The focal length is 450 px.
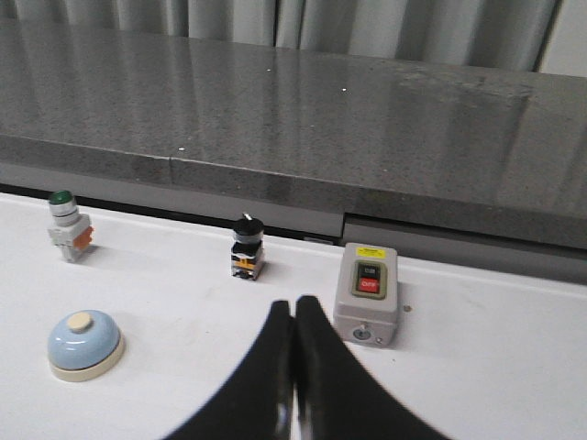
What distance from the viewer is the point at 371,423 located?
64 millimetres

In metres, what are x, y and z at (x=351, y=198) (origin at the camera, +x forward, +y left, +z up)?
(0.510, -0.062, 0.014)

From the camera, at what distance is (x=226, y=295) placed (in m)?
0.477

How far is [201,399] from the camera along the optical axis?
1.225ft

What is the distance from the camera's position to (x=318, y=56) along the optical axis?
37.70 inches

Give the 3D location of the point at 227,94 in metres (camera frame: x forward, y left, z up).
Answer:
(0.739, 0.115, 0.190)

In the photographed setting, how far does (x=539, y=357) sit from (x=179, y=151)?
1.470ft

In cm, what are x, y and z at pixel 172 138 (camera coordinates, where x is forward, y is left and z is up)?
(59.0, 16.3, 9.4)

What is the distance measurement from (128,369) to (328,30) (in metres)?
0.874

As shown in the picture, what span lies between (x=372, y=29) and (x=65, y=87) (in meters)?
0.651

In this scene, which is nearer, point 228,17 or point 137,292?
point 137,292

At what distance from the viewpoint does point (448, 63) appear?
932mm

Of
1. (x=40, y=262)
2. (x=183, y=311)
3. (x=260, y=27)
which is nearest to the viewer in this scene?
(x=183, y=311)

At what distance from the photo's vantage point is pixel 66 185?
62.2 cm

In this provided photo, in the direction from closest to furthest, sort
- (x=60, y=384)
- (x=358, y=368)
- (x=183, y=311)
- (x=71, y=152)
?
(x=358, y=368), (x=60, y=384), (x=183, y=311), (x=71, y=152)

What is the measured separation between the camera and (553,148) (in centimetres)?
60.1

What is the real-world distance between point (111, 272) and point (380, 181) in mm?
320

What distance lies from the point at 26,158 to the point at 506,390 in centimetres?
62.6

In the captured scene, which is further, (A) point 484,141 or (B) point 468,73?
(B) point 468,73

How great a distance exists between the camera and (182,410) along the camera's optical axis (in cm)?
36.5

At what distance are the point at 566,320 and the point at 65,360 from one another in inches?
18.67

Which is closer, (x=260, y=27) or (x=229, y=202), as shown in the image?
(x=229, y=202)

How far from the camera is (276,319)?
100 millimetres
